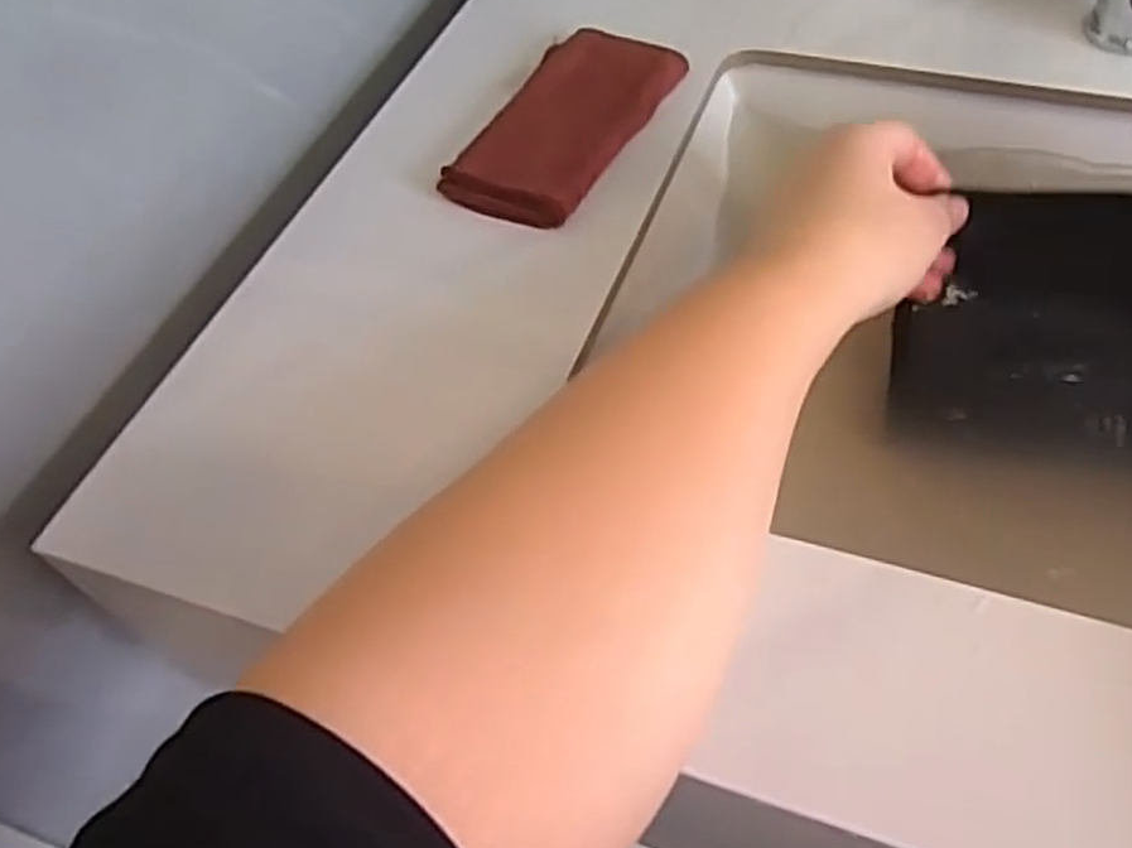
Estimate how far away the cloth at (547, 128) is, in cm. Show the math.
Opposite edges: (637, 41), (486, 216)
True size ~ 12.5 cm
Size in the image = sqrt((637 - 486)**2 + (216 - 41)**2) = 231 px
Focal length ~ 960 px
Depth = focal length * true size / size in the image = 960 * 12.5 / 231 = 51.9 cm
